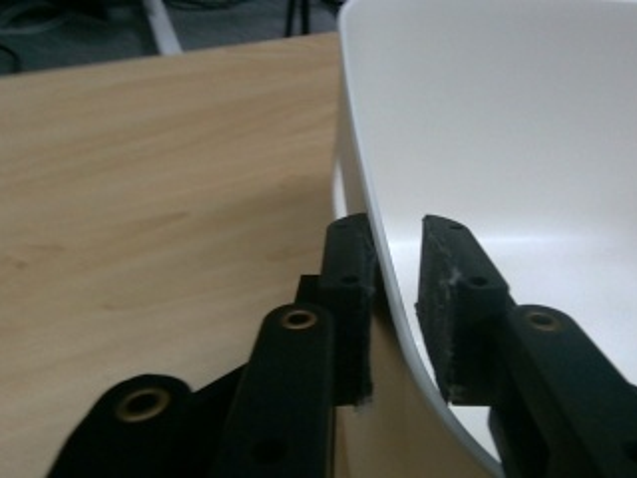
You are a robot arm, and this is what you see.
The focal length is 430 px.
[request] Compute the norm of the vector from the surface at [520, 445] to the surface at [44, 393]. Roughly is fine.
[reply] around 221 millimeters
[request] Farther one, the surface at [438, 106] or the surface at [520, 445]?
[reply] the surface at [438, 106]
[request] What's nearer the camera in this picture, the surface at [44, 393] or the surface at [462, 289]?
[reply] the surface at [462, 289]
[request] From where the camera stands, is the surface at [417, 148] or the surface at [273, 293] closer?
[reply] the surface at [417, 148]
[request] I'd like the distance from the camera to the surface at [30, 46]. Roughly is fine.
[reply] around 1511 millimeters
